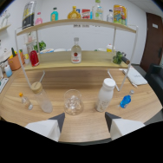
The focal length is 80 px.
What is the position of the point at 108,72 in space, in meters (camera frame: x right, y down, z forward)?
(0.197, -0.066, 0.538)

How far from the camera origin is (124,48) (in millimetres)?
1986

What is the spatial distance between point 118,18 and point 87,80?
1.246 feet

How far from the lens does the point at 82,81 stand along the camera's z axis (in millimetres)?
455

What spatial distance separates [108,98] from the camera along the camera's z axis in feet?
0.77

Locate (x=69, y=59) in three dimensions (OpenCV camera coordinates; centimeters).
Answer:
(-5.6, -9.8, 32.4)

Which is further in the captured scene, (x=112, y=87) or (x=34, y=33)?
(x=34, y=33)

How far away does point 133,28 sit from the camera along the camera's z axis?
149.7cm

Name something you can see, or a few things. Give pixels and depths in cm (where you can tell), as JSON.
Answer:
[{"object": "wooden table", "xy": [86, 125], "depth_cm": 25.5}, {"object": "white bottle", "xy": [105, 94], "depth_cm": 23.3}, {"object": "small blue bottle", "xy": [125, 101], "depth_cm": 28.3}, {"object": "two-tier wire shelf", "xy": [79, 22]}, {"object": "red label", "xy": [75, 53], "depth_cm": 25.9}, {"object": "short clear glass", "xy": [73, 102]}]

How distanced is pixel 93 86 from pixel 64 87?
0.529ft

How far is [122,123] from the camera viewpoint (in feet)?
0.24

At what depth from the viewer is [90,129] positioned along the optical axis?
0.24 m

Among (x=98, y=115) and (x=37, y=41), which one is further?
(x=37, y=41)

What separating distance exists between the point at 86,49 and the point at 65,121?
6.757 ft

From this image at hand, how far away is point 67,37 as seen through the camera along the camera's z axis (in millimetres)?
1752

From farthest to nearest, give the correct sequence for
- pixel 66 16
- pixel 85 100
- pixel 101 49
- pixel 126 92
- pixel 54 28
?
pixel 54 28, pixel 66 16, pixel 101 49, pixel 126 92, pixel 85 100

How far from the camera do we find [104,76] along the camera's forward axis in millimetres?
502

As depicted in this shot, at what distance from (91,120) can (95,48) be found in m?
2.09
